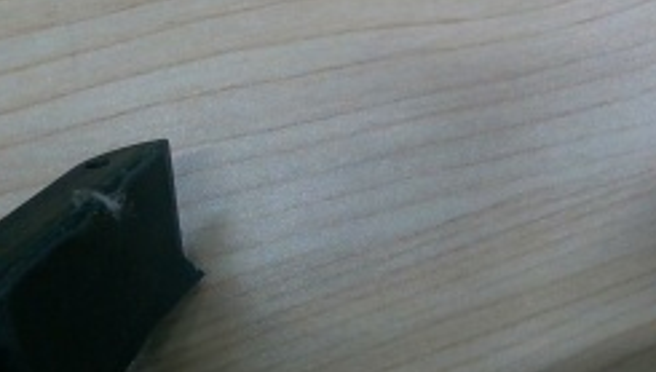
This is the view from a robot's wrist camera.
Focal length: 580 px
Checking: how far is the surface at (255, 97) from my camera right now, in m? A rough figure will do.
approx. 0.11 meters
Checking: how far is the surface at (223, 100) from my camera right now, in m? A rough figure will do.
approx. 0.11 meters
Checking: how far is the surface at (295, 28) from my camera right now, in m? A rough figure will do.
approx. 0.12 meters
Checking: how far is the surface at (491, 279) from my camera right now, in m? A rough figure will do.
approx. 0.10 meters
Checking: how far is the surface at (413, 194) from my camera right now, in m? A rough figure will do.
approx. 0.10 meters
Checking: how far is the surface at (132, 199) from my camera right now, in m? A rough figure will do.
approx. 0.08 meters
